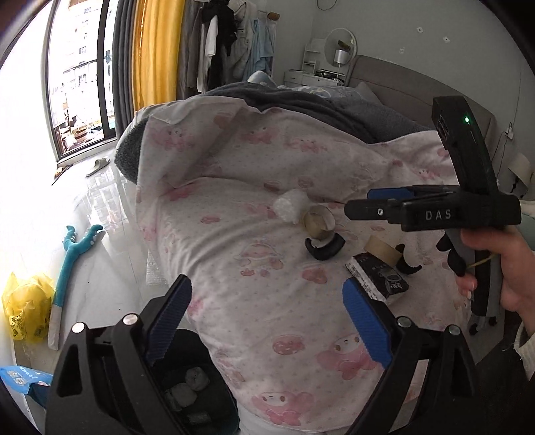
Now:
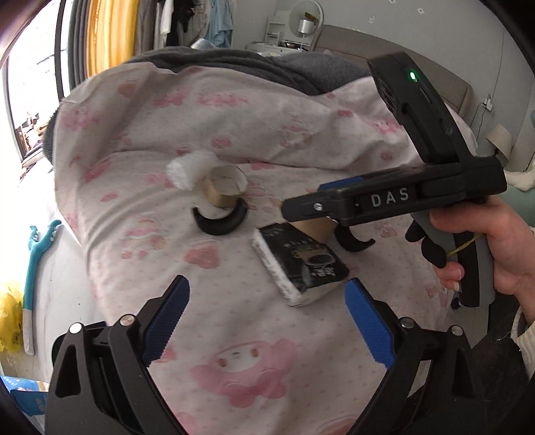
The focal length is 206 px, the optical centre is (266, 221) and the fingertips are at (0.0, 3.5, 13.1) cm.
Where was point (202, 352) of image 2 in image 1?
[324, 341]
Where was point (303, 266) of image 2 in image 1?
[385, 281]
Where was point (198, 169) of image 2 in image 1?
[301, 207]
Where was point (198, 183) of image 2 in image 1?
[302, 218]
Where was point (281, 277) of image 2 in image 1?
[372, 289]
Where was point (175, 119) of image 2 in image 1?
[266, 157]
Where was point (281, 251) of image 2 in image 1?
[371, 272]
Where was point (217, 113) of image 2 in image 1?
[304, 157]
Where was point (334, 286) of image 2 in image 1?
[400, 295]
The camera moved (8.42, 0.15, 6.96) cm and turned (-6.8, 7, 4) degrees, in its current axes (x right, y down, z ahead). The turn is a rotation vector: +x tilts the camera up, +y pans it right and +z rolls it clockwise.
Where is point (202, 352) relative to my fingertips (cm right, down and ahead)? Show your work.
Match in image 1: (324, 341)
Lens distortion: too large to triangulate
Depth ≈ 11.5 cm
Right of the camera ≈ -4.4 cm
Down from the camera ≈ 8.9 cm
From the fingertips = (right, down, depth) - fingertips = (-4.4, 8.9, 11.5) - (0.0, 3.5, 13.1) = (-4.4, 5.4, -1.6) cm
Is that point where the fingertips would close? no
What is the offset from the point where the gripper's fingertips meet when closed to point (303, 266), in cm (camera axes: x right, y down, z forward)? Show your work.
Match in image 1: (385, 281)
Lens distortion: too large to triangulate
Depth ≈ 14.4 cm
Right of the camera = (x - centre x) × depth / focal length = (303 - 266) × 14.4 / 206 = 2.6 cm
Down from the camera = (y - centre y) × depth / focal length = (266 - 221) × 14.4 / 206 = 3.1 cm
From the fingertips = (right, down, depth) - fingertips = (2.6, 3.1, 14.4) - (0.0, 3.5, 13.1) = (2.6, -0.4, 1.3) cm
Is that point where the fingertips would close? maybe
